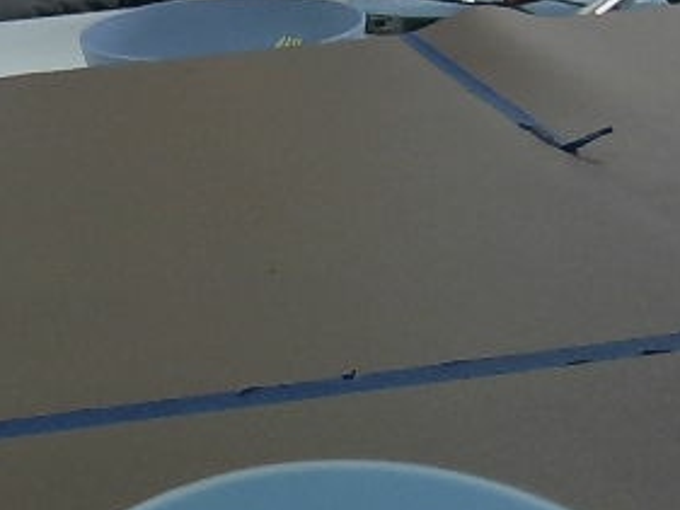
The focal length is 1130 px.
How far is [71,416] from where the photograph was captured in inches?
12.25

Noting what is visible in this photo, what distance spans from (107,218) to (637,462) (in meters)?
0.240

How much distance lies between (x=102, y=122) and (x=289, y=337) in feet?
0.846

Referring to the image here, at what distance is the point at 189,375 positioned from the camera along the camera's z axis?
1.090 ft

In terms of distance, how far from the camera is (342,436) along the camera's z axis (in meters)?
0.302

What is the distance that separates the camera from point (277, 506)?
0.149 m

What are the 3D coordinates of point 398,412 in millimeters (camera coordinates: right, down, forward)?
(16, 43, 313)

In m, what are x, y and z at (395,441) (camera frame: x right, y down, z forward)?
(0.015, 0.049, 0.300)

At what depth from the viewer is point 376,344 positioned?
13.71 inches

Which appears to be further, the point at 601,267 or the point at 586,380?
the point at 601,267

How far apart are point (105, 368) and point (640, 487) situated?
0.155 metres

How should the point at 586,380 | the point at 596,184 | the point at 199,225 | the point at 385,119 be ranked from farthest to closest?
the point at 385,119 > the point at 596,184 > the point at 199,225 > the point at 586,380

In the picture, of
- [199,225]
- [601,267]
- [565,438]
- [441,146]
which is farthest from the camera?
[441,146]

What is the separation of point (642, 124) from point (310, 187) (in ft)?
0.531

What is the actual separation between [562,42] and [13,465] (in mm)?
470

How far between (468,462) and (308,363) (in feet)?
0.216

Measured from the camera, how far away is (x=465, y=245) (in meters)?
0.416

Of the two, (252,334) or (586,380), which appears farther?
(252,334)

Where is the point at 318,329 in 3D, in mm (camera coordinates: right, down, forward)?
(-7, 24, 358)

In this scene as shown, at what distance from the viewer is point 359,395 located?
0.321 m

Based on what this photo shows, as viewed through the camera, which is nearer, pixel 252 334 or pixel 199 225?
pixel 252 334

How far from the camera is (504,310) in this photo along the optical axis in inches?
14.52

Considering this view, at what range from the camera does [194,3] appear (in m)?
0.860
